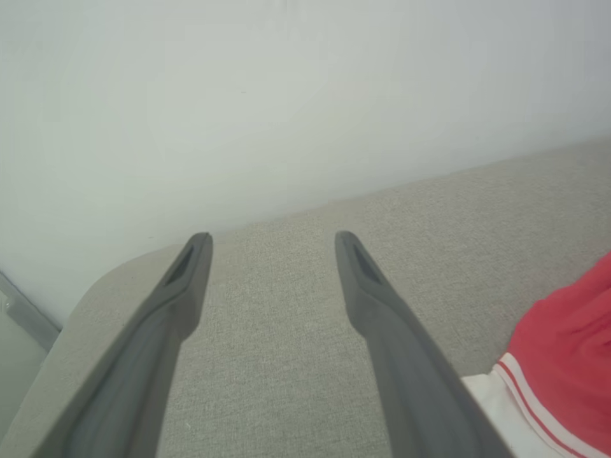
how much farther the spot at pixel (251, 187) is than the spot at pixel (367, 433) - 0.38 m
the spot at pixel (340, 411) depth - 0.23 m
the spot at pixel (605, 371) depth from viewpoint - 0.20 m
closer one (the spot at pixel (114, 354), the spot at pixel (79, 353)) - The spot at pixel (114, 354)
